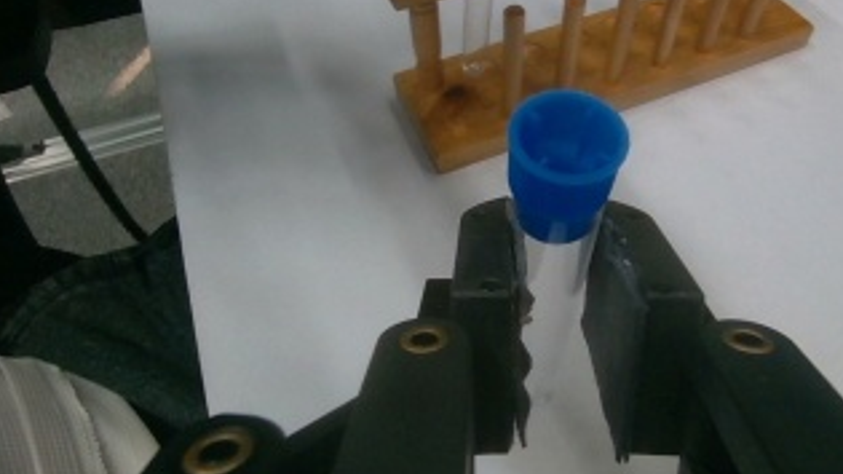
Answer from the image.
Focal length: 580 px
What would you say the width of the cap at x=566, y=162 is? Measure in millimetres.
Approximately 12 mm.

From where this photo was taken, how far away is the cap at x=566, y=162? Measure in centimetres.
Looks like 7.0 cm.

